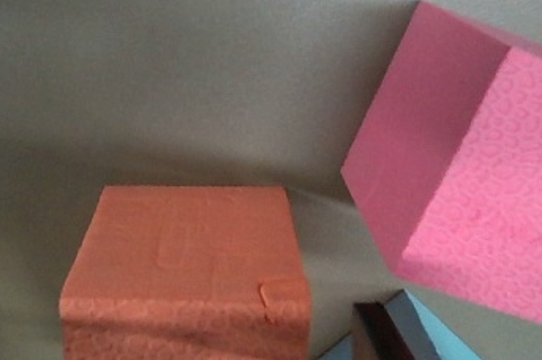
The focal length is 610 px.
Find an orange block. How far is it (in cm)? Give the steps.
Pixel: (184, 327)
Edge pixels: (62, 327), (308, 327)
Size in pixels = 308 - 62 = 246 px
Real size: about 5.3 cm
Depth = focal length * real size / size in pixels = 610 * 5.3 / 246 = 13.1 cm
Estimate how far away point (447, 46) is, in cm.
15.2
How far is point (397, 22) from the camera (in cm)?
18.1
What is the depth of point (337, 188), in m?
0.197
